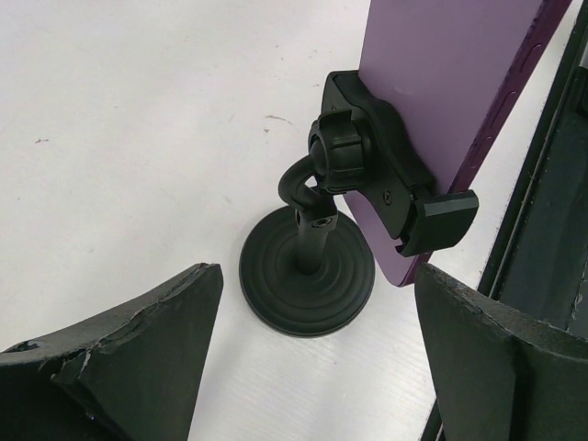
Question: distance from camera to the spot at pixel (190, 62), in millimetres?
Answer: 402 mm.

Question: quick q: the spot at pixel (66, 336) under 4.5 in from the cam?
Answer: Yep.

